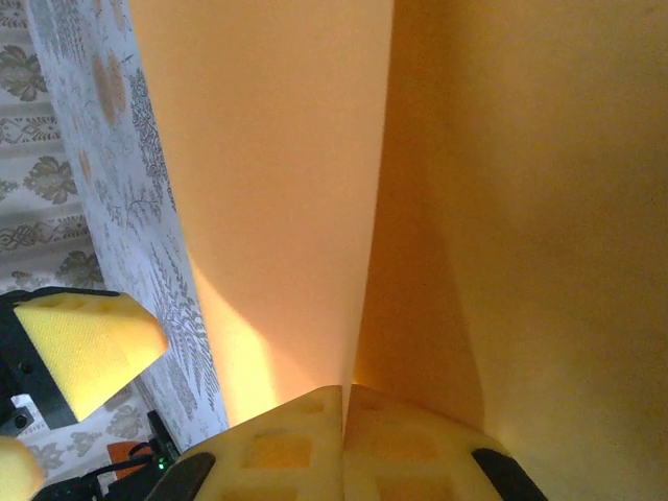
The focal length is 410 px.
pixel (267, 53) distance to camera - 9.4 centimetres.
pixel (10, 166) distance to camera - 54.2 centimetres.
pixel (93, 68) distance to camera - 24.3 centimetres.
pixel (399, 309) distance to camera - 8.6 centimetres.
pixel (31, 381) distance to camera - 17.6 centimetres.
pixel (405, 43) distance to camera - 6.7 centimetres.
